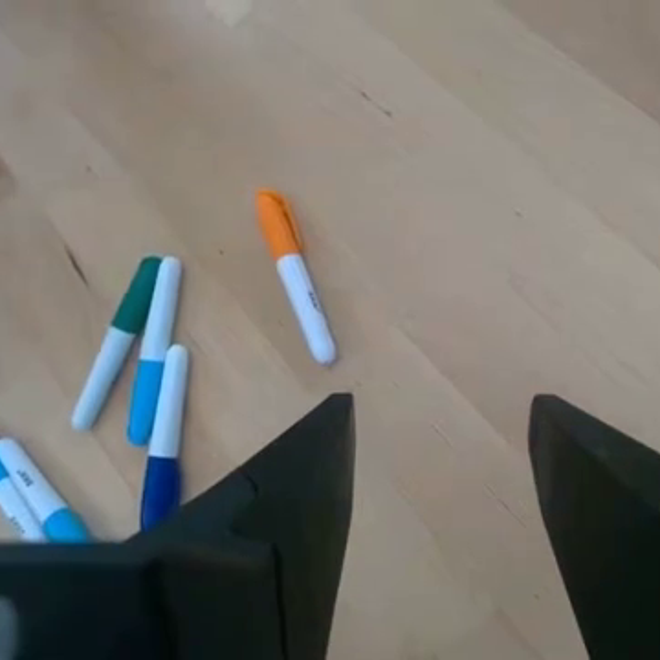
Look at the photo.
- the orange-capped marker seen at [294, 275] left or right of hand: left
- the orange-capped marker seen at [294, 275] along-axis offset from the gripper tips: 6.4 inches
